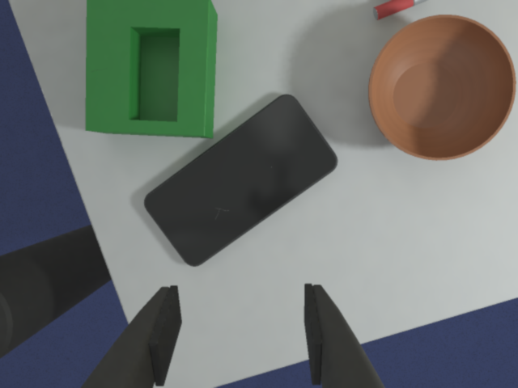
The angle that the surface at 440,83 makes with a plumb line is 90 degrees.
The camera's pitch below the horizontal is 84 degrees.
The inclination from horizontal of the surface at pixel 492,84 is 55 degrees.
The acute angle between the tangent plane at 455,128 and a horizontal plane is 39 degrees.
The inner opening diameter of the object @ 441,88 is 4 in.
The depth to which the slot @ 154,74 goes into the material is 1 in.
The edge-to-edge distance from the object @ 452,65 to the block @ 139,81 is 5 in.
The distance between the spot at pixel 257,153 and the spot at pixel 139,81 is 4 in.
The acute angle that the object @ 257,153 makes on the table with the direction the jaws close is 35 degrees.
